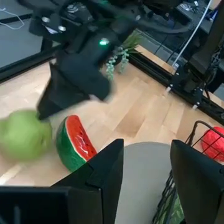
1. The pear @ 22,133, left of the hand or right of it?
Should be left.
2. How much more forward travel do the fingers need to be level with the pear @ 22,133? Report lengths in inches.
6.7 inches in the pointing direction.
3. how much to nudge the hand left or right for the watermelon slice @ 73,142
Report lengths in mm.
Probably 109 millimetres to the left.
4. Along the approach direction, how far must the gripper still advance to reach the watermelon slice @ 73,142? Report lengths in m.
About 0.214 metres along the axis.
